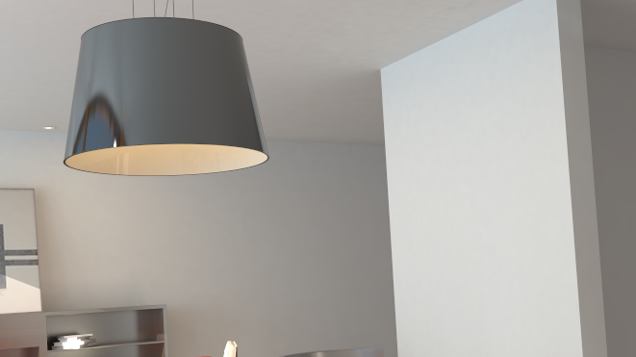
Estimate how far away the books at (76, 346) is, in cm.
895.5
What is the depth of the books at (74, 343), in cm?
895.7
